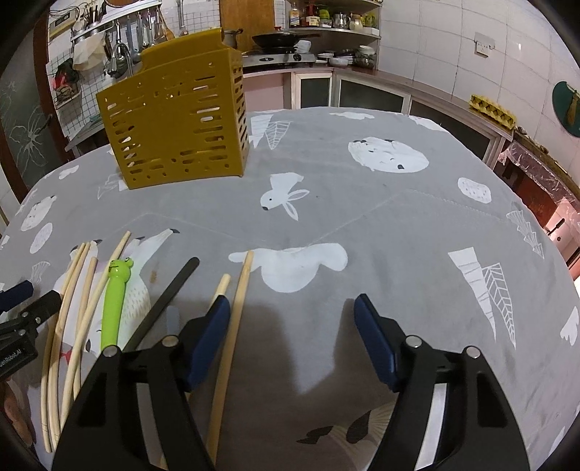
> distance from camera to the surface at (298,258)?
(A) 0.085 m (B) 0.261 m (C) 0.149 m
C
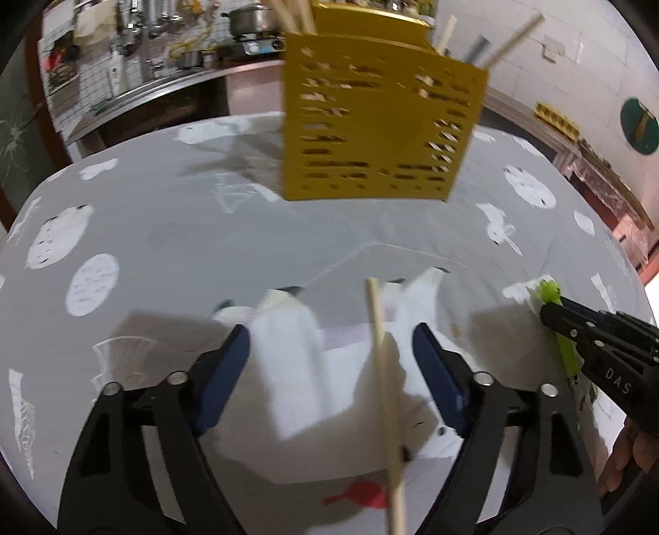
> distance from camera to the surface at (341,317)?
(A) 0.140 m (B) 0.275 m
A
